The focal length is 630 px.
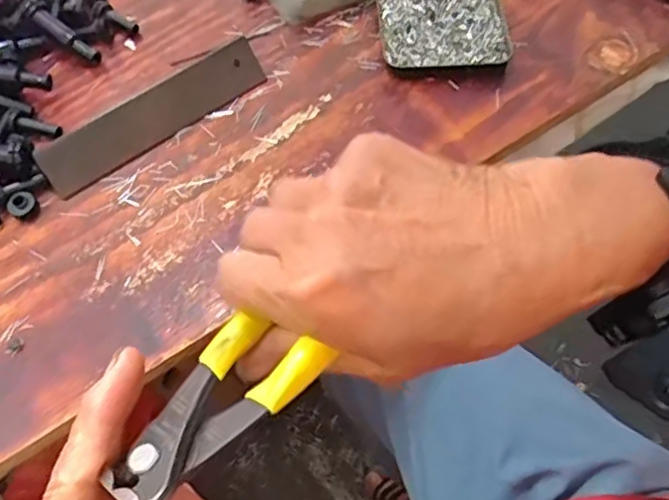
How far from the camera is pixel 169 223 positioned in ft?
1.39

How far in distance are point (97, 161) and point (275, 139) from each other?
0.416 ft

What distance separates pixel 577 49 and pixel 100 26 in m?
0.37

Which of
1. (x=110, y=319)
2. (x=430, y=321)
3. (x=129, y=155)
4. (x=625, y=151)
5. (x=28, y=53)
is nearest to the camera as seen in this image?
(x=430, y=321)

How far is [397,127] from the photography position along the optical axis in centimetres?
46.3

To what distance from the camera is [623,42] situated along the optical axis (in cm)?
49.5

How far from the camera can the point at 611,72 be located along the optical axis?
48.8cm

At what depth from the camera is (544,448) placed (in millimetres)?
452

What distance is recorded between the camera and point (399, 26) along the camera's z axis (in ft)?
1.64

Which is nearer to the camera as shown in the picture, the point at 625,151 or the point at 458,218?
the point at 458,218

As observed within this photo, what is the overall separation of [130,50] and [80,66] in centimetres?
4.1

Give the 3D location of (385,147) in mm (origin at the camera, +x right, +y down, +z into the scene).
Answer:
(18, -35, 222)

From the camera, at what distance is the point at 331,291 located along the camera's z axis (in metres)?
0.19

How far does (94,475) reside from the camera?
19.4cm

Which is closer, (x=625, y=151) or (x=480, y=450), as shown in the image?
(x=625, y=151)

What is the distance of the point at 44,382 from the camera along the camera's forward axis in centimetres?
36.9

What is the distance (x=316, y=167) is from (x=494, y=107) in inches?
5.45

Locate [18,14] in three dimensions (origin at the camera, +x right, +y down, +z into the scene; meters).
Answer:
(-0.244, -0.181, 0.494)

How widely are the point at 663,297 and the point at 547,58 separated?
0.31 m

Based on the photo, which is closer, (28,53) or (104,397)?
(104,397)

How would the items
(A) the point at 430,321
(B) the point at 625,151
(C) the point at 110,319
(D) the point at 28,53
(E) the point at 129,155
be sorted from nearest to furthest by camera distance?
(A) the point at 430,321, (B) the point at 625,151, (C) the point at 110,319, (E) the point at 129,155, (D) the point at 28,53

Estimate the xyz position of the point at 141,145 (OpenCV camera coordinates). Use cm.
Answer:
(-14.0, -7.5, 45.9)

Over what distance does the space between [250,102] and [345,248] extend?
30.5 centimetres
